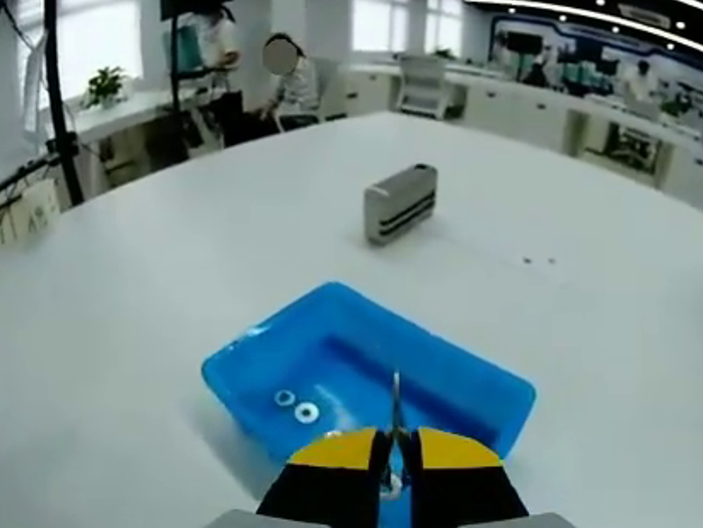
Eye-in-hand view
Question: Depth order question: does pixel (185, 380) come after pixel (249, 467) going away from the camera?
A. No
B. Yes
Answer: B

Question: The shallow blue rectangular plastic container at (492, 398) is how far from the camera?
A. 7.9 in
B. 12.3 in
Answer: A

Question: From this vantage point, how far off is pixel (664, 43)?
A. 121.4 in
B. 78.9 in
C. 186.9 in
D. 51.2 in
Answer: A

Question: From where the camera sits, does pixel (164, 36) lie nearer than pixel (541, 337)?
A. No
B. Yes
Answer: A

